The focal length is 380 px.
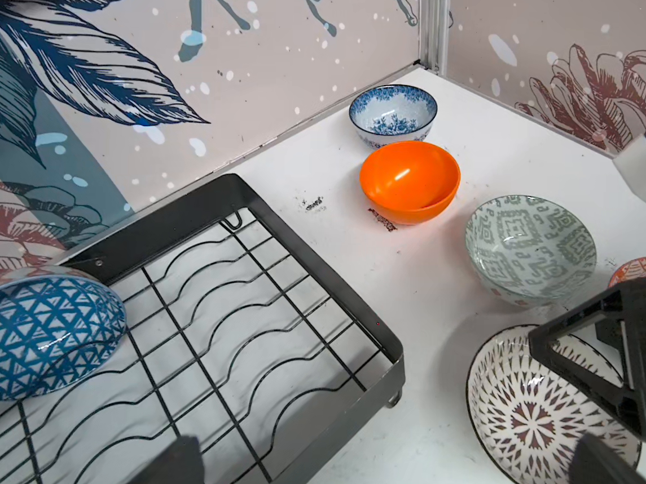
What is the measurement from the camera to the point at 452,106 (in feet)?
1.91

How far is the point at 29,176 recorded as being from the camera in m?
0.49

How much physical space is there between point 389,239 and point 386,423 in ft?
0.63

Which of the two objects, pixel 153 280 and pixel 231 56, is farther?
pixel 231 56

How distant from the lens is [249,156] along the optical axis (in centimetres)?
60.9

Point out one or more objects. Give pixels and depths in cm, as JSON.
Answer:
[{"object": "blue triangle bowl", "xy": [27, 334], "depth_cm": 34.7}]

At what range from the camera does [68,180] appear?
51.4cm

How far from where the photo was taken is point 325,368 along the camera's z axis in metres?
0.34

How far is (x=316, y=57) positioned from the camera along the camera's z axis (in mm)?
607

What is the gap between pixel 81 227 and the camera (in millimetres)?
547

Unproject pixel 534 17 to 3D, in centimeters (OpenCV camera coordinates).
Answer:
(31.6, -31.4, 51.7)

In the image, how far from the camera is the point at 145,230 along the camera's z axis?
42.9 centimetres

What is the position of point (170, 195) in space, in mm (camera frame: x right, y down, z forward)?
(-210, -63, 582)

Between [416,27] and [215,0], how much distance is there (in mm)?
367

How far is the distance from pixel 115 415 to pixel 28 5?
376 mm

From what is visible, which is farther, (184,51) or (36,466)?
(184,51)

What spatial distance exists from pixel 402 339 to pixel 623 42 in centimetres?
46.0

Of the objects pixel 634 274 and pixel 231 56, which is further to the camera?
pixel 231 56
